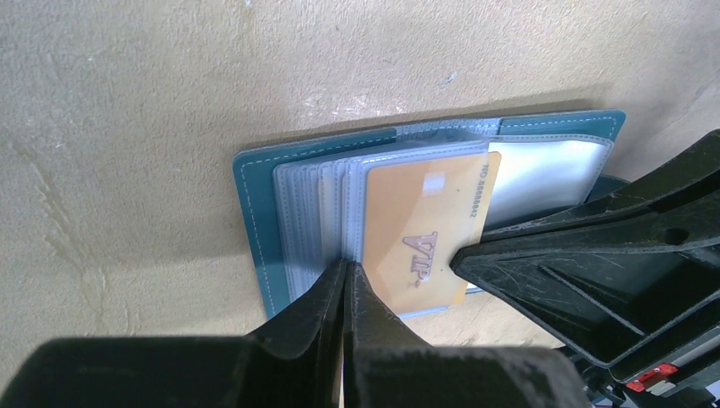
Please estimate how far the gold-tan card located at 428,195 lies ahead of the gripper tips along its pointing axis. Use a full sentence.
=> The approach-axis offset between the TCP and the gold-tan card located at 428,195 is 0.6 in.
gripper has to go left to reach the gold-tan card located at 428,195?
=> no
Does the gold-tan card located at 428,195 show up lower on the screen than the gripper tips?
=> No.
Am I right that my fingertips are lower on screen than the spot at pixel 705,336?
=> No.
